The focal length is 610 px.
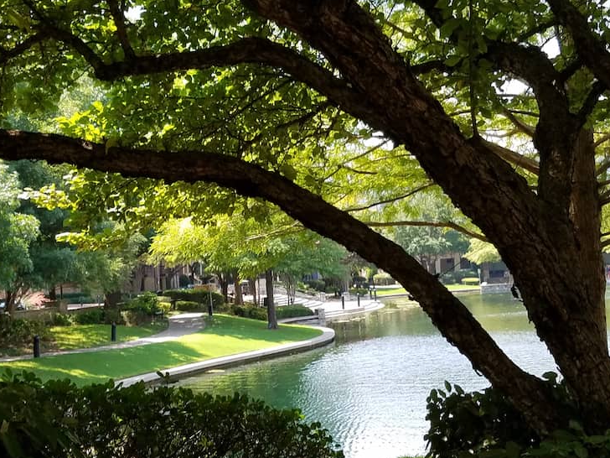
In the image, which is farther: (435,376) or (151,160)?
(435,376)

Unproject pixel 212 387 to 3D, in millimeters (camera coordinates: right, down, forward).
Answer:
(-2302, 3930, 15169)

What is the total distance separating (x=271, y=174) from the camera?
3435 mm

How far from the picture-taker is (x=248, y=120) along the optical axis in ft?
18.0

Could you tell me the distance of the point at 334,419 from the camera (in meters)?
11.9

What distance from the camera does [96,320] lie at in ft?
84.9

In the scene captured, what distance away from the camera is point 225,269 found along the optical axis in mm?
27878

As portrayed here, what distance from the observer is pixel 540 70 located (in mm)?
3771

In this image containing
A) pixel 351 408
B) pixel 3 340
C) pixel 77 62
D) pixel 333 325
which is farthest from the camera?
pixel 333 325

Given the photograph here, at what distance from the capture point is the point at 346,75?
3.03 metres

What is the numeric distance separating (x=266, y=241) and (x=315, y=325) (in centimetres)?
1961

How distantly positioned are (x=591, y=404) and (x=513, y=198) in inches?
45.6

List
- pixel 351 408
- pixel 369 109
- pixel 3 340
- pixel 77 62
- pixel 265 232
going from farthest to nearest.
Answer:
pixel 3 340 → pixel 351 408 → pixel 265 232 → pixel 77 62 → pixel 369 109

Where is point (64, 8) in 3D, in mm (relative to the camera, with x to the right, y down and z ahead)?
(-1911, -1744, 4894)

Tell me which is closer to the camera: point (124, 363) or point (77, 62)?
point (77, 62)

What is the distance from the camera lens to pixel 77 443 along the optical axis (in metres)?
2.72

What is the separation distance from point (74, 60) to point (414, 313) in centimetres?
2810

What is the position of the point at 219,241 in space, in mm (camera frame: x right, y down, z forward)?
(-1423, 202, 10139)

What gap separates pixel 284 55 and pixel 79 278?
67.1 ft

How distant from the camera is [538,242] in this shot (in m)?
3.10

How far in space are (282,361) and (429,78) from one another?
15.0m

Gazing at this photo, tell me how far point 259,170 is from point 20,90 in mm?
4052

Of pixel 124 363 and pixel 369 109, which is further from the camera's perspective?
pixel 124 363
